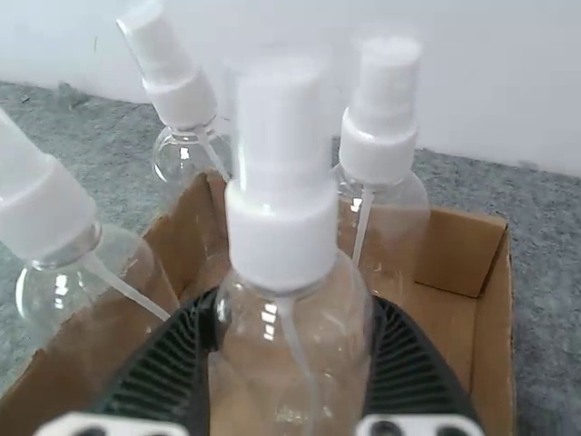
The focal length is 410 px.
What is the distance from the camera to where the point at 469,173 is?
0.929 ft

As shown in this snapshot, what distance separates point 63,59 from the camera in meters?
0.368

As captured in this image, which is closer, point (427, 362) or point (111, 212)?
point (427, 362)

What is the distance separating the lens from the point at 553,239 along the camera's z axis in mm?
237

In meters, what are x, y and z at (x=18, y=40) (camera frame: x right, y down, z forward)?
(-0.256, -0.163, 0.372)

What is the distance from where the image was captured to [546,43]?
249 millimetres

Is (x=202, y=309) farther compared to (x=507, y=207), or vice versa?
(x=507, y=207)

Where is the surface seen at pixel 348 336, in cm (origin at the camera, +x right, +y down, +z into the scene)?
(1.3, 3.1, 10.7)

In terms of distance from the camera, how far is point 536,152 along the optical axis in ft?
0.961

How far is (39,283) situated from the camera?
12.6 centimetres

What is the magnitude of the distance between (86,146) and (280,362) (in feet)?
0.976

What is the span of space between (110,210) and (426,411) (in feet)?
0.844

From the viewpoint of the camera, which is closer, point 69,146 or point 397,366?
point 397,366

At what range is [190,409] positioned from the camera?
83 millimetres

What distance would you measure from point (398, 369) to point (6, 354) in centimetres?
20.9

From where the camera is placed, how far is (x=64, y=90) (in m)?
0.385

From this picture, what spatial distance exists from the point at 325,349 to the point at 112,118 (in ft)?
1.087

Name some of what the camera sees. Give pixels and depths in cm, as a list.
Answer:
- cardboard box (464, 250): 19.9 cm
- bottle (290, 308): 9.8 cm
